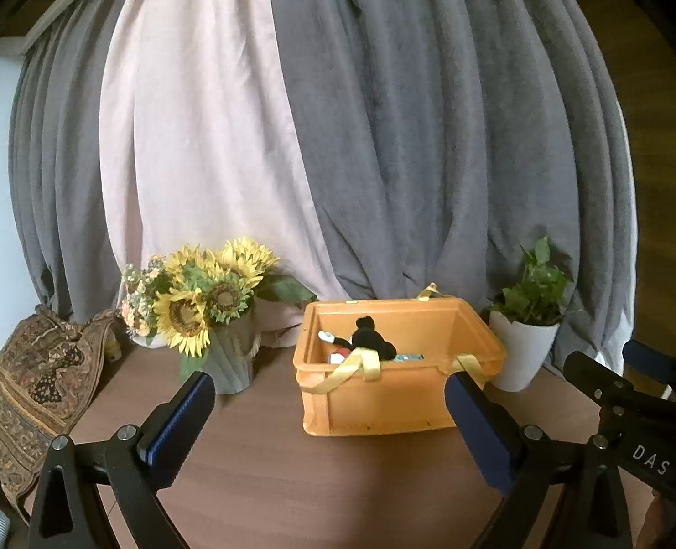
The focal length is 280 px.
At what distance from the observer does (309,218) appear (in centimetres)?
56.5

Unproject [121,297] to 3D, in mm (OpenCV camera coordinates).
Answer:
(-565, 48, 571)

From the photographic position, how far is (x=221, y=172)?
47.7 cm

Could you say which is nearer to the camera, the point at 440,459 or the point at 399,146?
the point at 440,459

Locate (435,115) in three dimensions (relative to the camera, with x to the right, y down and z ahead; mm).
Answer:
(180, -295, 434)

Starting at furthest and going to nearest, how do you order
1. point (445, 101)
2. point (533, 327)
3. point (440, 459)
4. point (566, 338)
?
1. point (566, 338)
2. point (445, 101)
3. point (533, 327)
4. point (440, 459)

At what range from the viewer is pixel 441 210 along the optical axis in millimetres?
504

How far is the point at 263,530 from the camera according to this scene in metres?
0.221

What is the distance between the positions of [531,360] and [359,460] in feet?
1.092

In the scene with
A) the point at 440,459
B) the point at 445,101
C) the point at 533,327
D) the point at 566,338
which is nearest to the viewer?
the point at 440,459

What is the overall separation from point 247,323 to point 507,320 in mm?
425

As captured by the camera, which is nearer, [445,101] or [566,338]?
[445,101]

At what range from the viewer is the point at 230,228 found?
51.9cm

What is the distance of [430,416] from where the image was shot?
373 mm

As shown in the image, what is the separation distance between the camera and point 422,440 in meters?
0.355

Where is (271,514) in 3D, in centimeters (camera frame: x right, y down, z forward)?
(-8.2, 29.7, 24.6)

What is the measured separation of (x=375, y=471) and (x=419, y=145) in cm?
52.5

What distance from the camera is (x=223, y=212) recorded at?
0.507 metres

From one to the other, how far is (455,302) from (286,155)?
1.398 ft

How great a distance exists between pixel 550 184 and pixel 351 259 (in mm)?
433

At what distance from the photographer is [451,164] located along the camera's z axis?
1.457 ft

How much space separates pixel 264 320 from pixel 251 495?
37.8 cm

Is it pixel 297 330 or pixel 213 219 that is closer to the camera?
pixel 213 219
